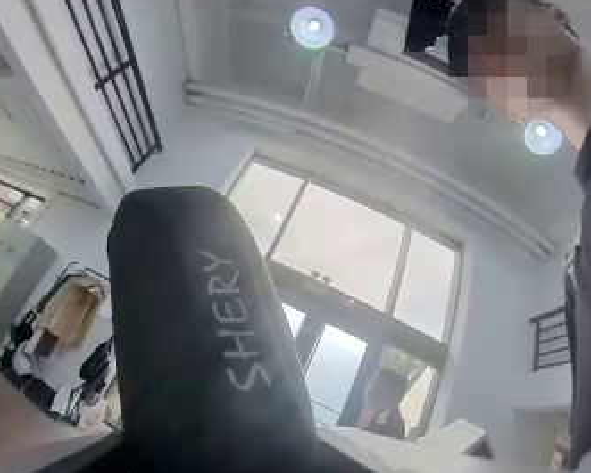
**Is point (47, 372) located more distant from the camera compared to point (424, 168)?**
no

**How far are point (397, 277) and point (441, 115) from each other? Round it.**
2.3 metres

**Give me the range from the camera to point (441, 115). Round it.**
3.6 metres

